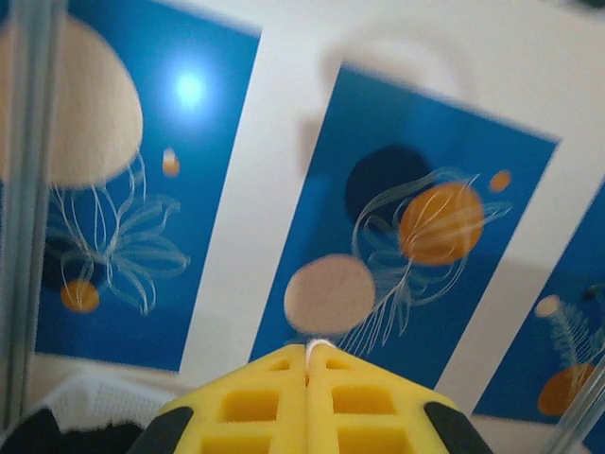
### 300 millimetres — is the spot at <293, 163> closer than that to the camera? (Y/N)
N

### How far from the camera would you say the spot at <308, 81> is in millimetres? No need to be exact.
552 millimetres

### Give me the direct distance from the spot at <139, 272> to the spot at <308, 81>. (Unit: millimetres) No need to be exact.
413 millimetres

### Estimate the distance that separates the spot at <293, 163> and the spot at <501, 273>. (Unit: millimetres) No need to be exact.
466 millimetres

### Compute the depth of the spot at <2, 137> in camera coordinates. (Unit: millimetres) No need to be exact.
483 millimetres

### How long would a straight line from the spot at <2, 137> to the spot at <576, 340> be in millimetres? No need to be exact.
1113 millimetres

